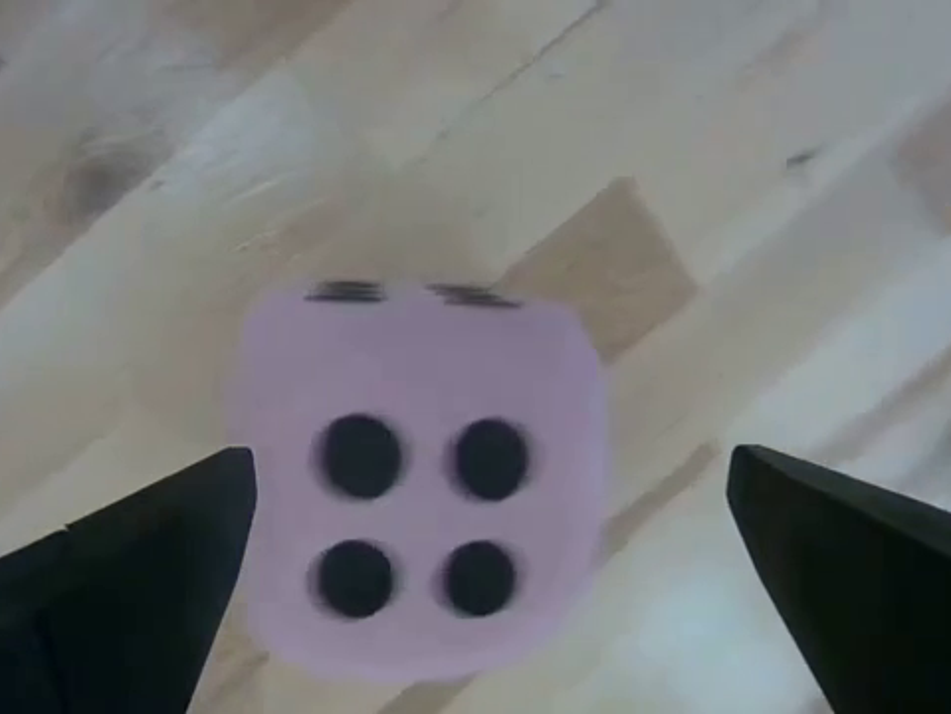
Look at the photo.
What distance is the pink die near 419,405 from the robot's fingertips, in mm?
22 mm
